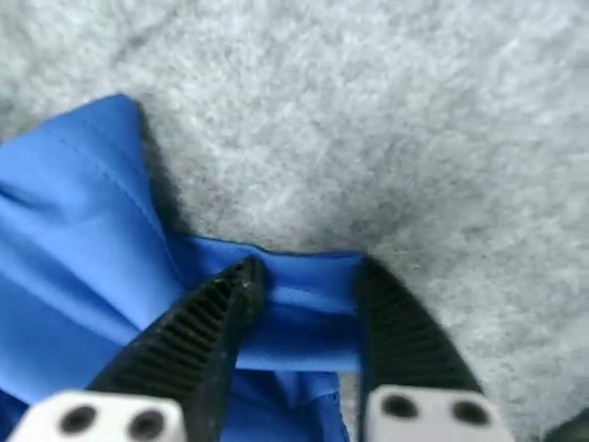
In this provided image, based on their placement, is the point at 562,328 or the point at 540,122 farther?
the point at 562,328

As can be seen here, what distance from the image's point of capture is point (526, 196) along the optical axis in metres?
0.104

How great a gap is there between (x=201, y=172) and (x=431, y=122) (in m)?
0.058

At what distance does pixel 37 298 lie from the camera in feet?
0.372

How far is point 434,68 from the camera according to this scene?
0.088 meters

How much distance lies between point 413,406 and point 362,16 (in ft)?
0.245

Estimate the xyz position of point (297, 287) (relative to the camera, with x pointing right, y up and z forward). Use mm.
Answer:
(3, -21, 123)

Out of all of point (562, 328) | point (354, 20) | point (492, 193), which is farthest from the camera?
point (562, 328)

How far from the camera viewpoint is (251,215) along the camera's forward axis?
0.116 m

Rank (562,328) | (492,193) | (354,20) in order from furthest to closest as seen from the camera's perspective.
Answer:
(562,328)
(492,193)
(354,20)

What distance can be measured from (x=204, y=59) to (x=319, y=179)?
0.039 m

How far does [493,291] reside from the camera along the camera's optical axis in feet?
0.406

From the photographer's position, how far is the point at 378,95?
0.092 m

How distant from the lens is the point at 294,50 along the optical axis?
0.089m

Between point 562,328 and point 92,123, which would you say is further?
point 562,328

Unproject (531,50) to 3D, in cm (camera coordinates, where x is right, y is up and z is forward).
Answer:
(4.9, 3.3, 8.4)

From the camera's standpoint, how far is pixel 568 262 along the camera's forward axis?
11.5 centimetres

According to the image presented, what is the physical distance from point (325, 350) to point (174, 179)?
6.4 centimetres

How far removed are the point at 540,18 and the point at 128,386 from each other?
0.108 meters

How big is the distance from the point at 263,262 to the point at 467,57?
7.3 centimetres

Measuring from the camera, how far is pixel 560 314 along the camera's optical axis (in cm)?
12.7

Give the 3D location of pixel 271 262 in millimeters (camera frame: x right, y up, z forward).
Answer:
(-5, -14, 121)
